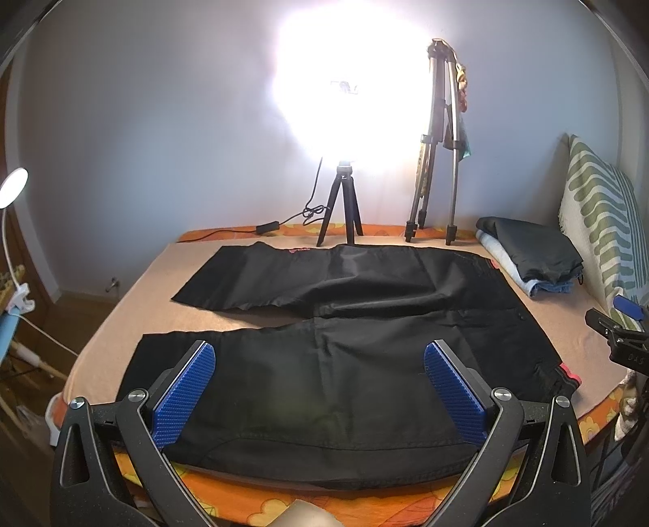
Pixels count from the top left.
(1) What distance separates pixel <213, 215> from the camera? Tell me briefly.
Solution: Looks like 24.7 inches.
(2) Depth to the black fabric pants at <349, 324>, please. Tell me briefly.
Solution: Approximately 13.7 inches.
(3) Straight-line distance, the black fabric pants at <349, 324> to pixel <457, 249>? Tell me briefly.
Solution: Best guess: 14.3 inches.
